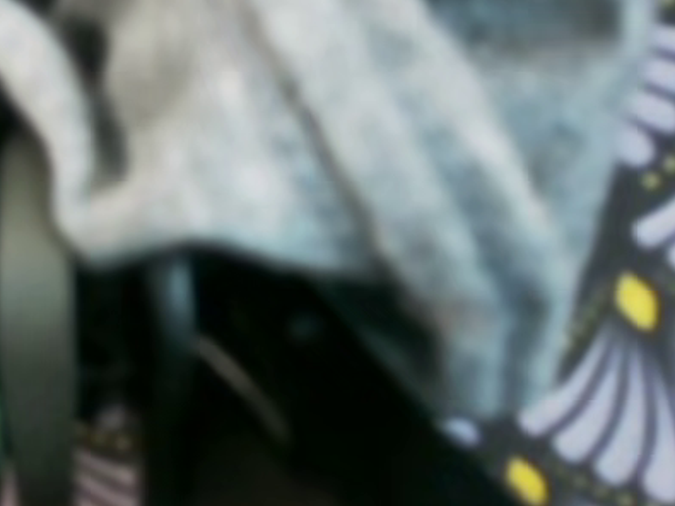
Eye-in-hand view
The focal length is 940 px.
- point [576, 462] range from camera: 12.4 cm
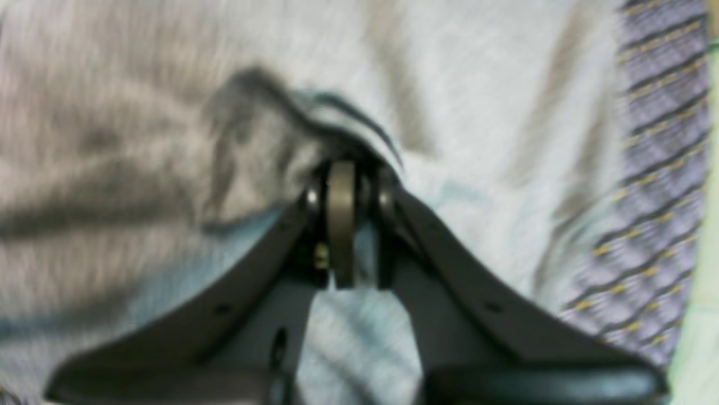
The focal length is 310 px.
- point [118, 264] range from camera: 12.2 cm
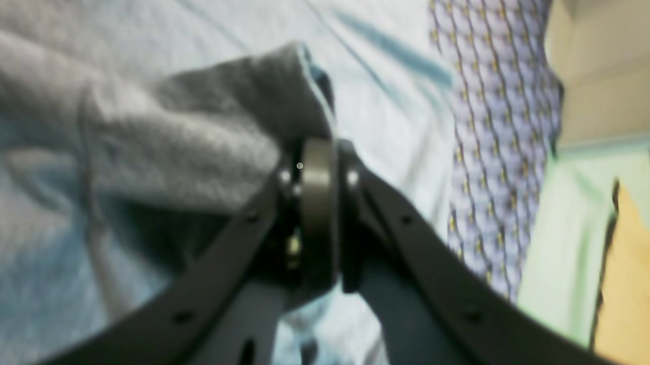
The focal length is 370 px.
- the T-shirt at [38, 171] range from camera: 14.5 cm
